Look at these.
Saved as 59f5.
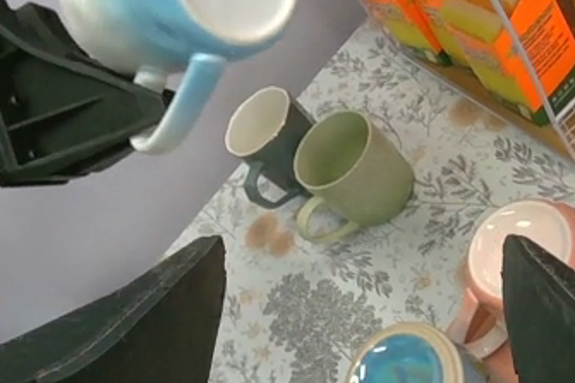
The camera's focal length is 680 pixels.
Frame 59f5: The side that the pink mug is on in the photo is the right.
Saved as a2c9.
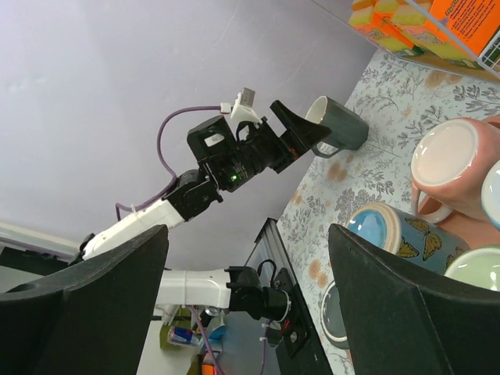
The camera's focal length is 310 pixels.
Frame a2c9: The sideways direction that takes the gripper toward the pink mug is right.
